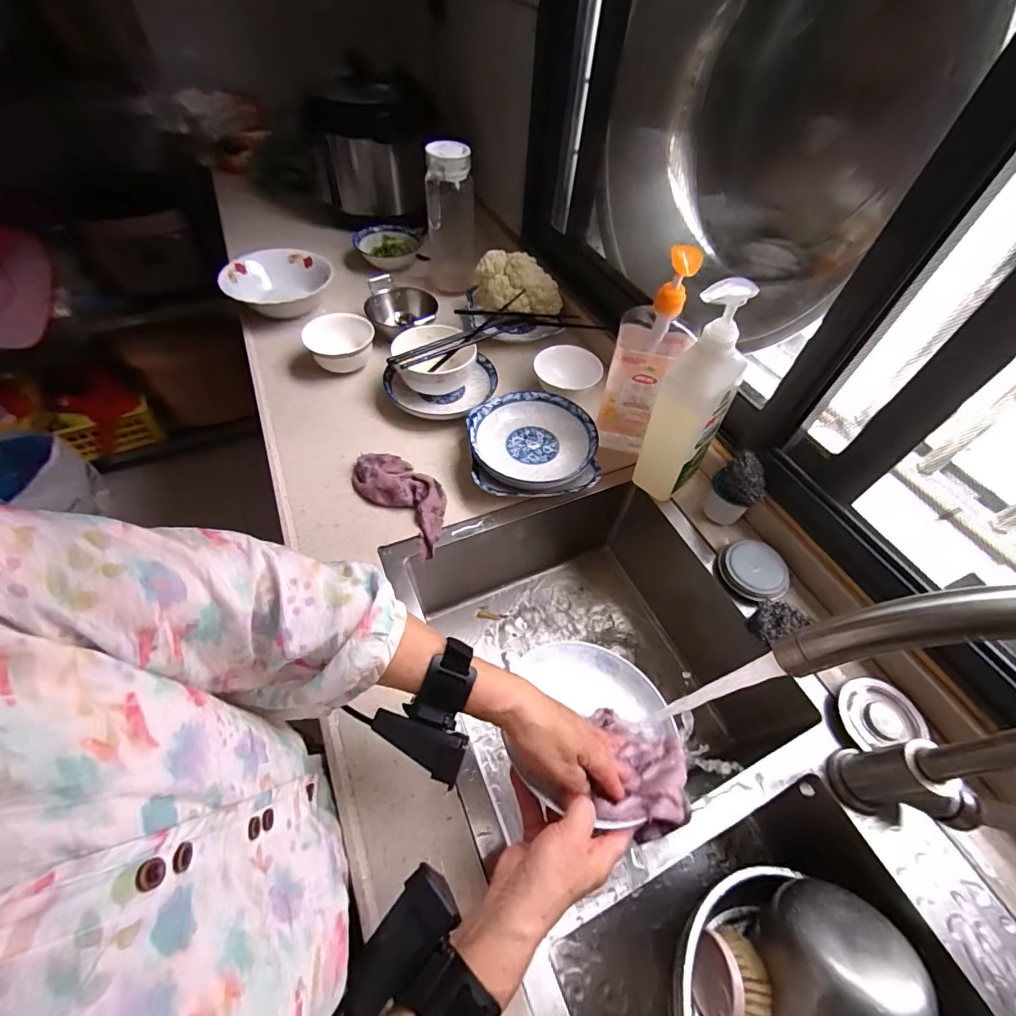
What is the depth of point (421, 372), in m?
0.696
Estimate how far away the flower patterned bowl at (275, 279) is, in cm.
85.0
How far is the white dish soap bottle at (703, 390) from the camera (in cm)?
53.6
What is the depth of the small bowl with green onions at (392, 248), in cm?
97.9
